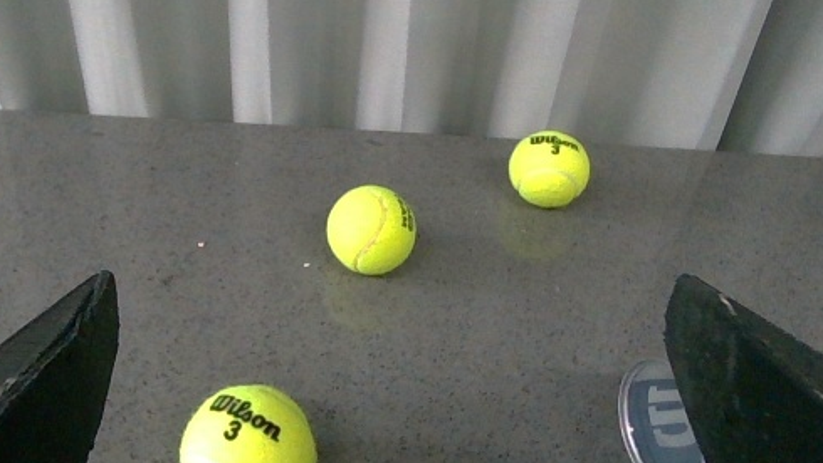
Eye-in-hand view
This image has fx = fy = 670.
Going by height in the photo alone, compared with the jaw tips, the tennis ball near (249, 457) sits lower.
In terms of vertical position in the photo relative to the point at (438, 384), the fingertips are further up.
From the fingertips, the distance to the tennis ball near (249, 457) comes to 247 millimeters.
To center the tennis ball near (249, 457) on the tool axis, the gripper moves 44 millimeters to the left and 209 millimeters down.
